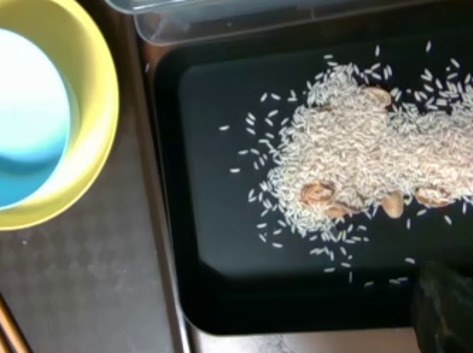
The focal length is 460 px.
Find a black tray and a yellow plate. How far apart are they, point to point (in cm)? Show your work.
Black tray: pixel (257, 289), depth ≈ 32.6 cm
Yellow plate: pixel (7, 0), depth ≈ 33.9 cm
Difference in the image plane ≈ 27.7 cm
Depth difference = 33.9 − 32.6 = 1.3 cm
Distance = √(difference in the image plane² + depth difference²) = √(27.7² + 1.3²) = 27.7 cm
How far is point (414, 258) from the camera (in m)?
0.31
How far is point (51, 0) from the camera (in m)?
0.33
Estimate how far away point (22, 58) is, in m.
0.34
